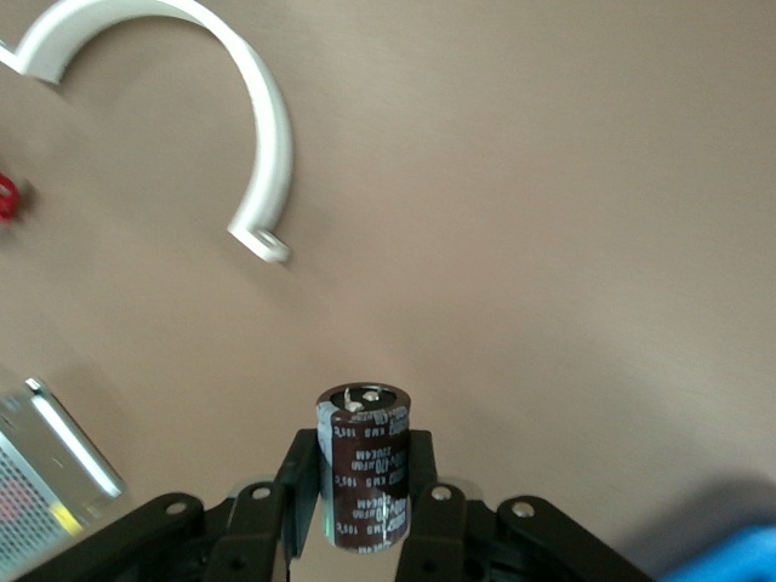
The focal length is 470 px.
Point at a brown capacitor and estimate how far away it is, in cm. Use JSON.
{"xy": [365, 474], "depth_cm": 14.5}
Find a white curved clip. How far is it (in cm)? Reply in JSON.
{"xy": [261, 135], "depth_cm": 25.2}
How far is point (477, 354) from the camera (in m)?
0.28
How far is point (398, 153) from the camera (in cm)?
26.8
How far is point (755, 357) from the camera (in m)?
0.27
